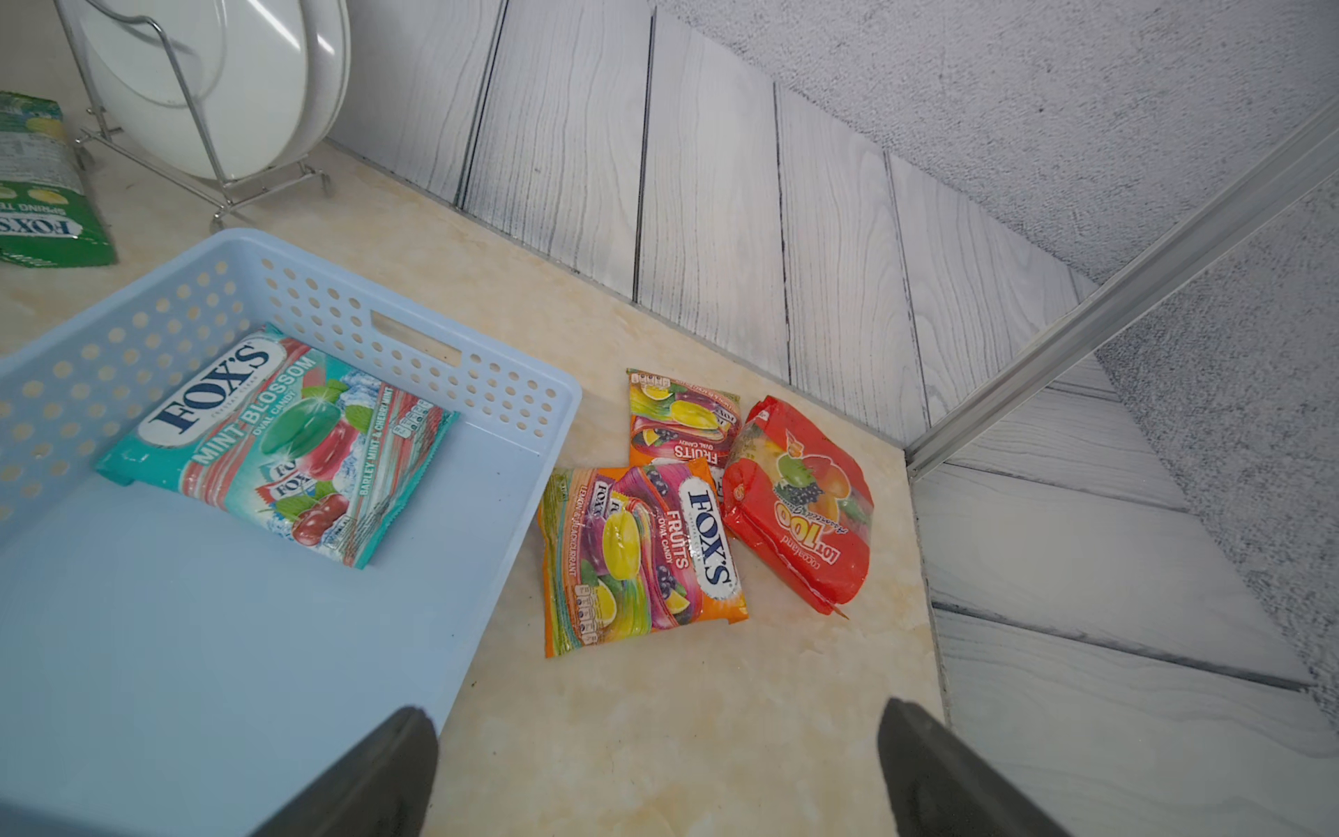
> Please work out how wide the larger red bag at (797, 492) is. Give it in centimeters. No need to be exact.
15 cm
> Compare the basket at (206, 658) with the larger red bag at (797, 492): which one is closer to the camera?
The basket
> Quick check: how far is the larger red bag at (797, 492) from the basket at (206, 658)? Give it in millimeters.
399 mm
